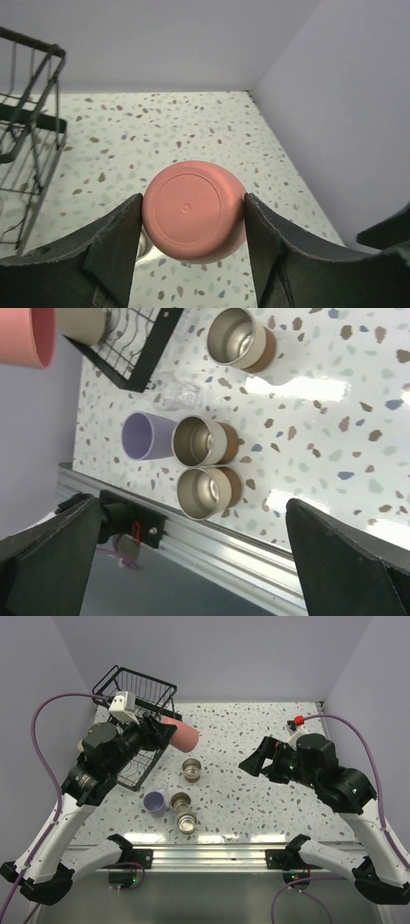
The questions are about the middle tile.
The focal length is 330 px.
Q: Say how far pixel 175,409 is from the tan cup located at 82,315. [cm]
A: Somewhere around 28.1 centimeters.
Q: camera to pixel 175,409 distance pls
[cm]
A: Its depth is about 60.8 centimeters.
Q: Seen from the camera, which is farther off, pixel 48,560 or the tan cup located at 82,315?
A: The tan cup located at 82,315 is farther.
